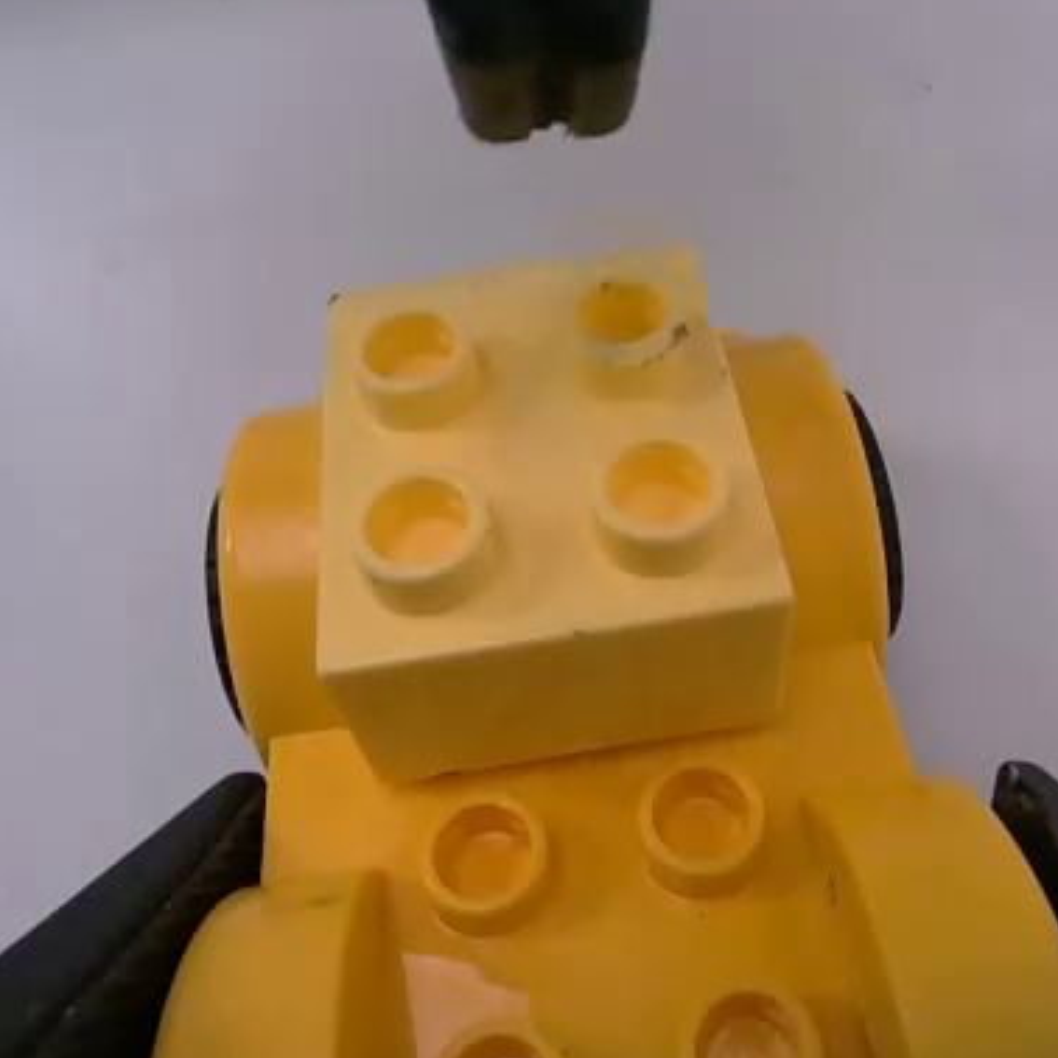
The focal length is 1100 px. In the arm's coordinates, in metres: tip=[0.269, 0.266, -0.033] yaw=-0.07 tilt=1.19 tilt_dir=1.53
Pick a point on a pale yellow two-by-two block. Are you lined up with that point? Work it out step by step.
Pale yellow two-by-two block: pixel (549, 533)
Going straight down, the gripper lands at: (629, 832)
Gap right in the picture ~ -0.003 m
Gap up in the picture ~ 0.011 m
Picture right, in the arm's axes = (cos(yaw), sin(yaw)) = (cos(-0.07), sin(-0.07)) = (0.998, -0.070)
Picture up, in the arm's axes = (-sin(yaw), cos(yaw)) = (0.070, 0.998)
Move = gap right * picture right + gap up * picture up = -0.003 * (0.998, -0.070) + 0.011 * (0.070, 0.998) = (-0.002, 0.011) m
New position = tip + move = (0.269, 0.266) + (-0.002, 0.011) = (0.267, 0.277) m
Distance to move = sqrt((-0.002)**2 + 0.011**2) = 0.011 m
Lined up (within 0.02 m)? 0.011 < 0.02, so yes
